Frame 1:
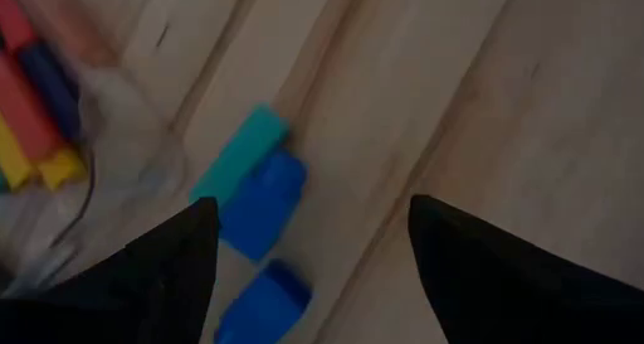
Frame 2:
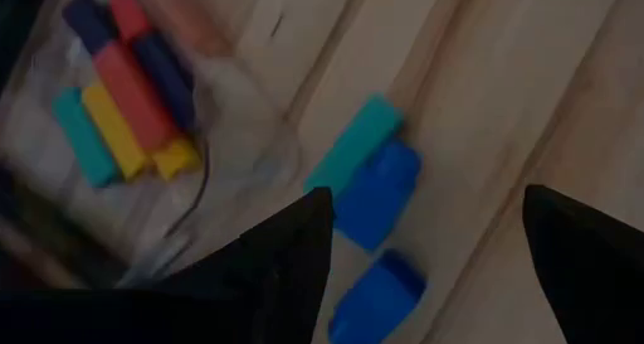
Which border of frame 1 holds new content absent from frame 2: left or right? Right
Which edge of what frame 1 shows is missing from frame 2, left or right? Right
